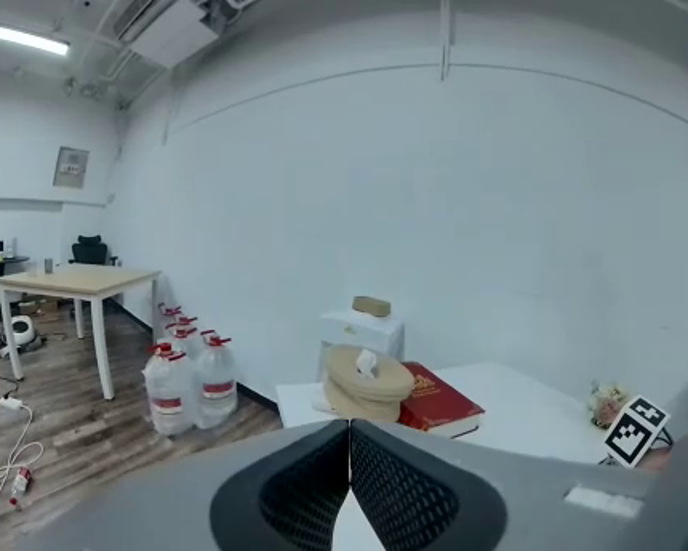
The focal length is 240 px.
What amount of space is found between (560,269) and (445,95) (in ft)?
3.257

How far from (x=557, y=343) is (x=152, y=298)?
3026 millimetres

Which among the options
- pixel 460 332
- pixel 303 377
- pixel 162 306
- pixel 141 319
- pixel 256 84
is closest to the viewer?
pixel 460 332

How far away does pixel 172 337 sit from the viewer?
135.9 centimetres

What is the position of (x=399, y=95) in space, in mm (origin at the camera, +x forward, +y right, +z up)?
(1124, 281, 962)

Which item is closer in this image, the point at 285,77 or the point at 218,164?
the point at 285,77

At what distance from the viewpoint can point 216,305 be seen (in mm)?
1716

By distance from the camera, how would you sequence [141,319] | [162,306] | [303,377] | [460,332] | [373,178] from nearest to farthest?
[460,332]
[373,178]
[303,377]
[162,306]
[141,319]

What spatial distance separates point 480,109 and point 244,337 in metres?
1.930

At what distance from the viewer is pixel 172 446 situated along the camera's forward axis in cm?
100.8

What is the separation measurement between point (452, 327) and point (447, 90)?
118.0 cm

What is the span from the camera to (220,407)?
4.418 ft

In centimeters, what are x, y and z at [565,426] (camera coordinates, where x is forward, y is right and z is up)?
(43.2, 60.0, -39.7)

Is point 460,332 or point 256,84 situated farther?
point 256,84

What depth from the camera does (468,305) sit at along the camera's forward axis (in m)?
1.005

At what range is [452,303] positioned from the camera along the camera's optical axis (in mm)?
1036

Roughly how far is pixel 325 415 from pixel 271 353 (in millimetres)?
1124

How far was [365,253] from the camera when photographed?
47.67 inches

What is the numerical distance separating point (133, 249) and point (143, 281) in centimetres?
125.3

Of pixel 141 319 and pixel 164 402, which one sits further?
pixel 141 319

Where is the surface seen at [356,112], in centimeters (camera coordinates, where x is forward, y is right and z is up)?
(122.8, 6.0, 90.6)

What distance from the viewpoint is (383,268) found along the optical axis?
1.173 metres

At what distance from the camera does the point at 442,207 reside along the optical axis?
1.050 meters
